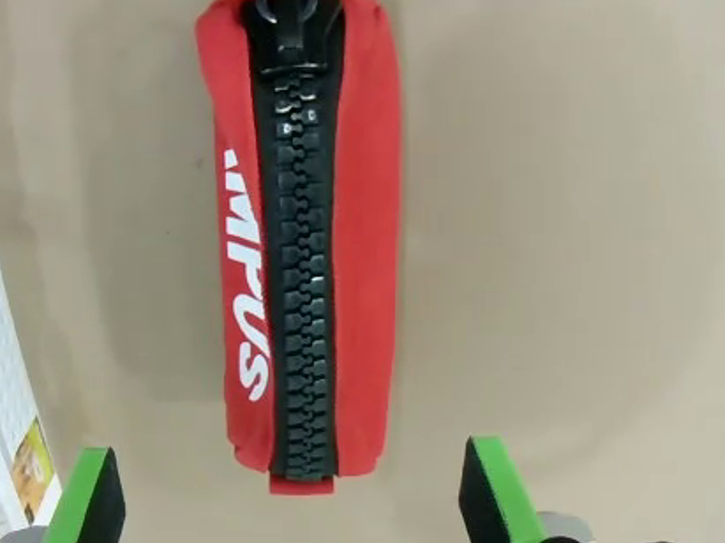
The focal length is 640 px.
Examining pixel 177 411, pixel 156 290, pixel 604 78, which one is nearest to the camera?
pixel 604 78

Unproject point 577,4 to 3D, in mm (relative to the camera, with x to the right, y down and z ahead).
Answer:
(103, -123, 270)

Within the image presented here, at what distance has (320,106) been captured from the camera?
19.5 centimetres

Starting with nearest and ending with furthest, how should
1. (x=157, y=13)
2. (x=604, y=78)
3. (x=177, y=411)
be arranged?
(x=157, y=13), (x=604, y=78), (x=177, y=411)

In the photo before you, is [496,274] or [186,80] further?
[496,274]

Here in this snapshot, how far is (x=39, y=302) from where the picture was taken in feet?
1.03

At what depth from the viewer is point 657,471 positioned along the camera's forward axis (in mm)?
375

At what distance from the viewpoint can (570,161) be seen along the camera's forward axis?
0.977 ft

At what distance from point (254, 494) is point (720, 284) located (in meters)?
0.30

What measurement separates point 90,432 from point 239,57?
25.3 cm

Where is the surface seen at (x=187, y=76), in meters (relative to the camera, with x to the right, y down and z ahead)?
(-0.078, -0.089, 0.275)

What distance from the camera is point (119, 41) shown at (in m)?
0.27

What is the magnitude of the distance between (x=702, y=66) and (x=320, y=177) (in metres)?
0.22

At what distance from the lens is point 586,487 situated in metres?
0.38

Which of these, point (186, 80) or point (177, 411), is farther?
point (177, 411)

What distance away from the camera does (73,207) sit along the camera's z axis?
0.29 meters

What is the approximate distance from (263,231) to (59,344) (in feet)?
0.62

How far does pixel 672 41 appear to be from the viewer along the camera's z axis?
27.7 centimetres

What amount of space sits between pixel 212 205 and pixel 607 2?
213 millimetres

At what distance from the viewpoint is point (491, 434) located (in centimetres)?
35.5

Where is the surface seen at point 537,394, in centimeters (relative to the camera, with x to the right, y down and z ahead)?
(9.9, 6.8, 34.6)

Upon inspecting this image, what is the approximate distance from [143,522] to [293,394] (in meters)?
0.23
